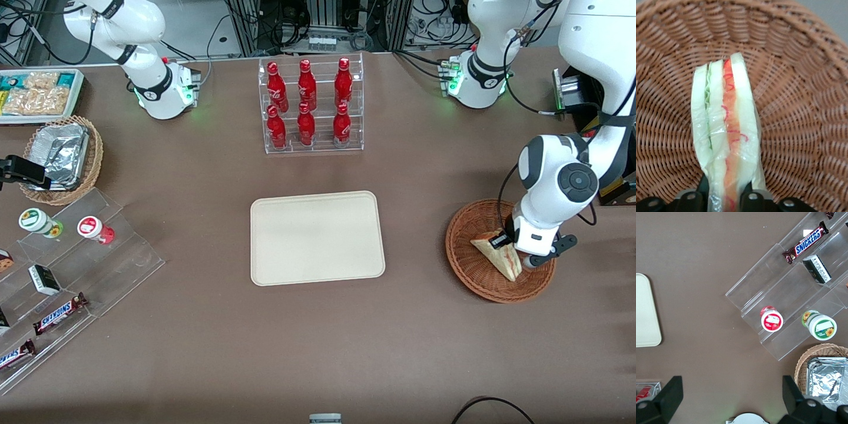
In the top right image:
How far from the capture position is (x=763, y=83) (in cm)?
22.5

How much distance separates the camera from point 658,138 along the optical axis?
0.769 ft

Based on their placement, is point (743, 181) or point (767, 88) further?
point (767, 88)

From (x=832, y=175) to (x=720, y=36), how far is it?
0.18m

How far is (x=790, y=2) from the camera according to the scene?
17.5 cm

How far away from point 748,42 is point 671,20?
0.08 metres

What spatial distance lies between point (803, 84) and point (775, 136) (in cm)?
6.3

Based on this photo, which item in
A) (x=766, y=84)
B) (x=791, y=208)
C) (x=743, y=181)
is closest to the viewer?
(x=791, y=208)

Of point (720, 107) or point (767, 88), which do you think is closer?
point (720, 107)

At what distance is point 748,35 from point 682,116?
0.11m

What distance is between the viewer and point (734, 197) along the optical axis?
0.13 meters

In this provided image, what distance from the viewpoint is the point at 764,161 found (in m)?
0.23

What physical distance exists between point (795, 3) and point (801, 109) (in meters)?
0.10

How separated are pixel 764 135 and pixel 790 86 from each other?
59mm

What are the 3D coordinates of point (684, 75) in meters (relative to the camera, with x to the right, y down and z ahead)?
(-0.061, -0.032, 0.229)

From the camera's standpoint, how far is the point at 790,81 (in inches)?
8.87

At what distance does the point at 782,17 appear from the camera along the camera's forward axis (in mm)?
179

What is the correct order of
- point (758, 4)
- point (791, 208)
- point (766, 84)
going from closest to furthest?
point (791, 208), point (758, 4), point (766, 84)

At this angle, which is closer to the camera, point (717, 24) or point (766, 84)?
point (717, 24)

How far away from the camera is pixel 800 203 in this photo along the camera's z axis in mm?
107

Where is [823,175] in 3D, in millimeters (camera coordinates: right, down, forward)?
(88, 75, 224)

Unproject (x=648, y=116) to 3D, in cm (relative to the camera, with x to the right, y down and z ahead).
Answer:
(-10.3, 1.2, 23.2)

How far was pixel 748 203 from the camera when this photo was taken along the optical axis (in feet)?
0.36
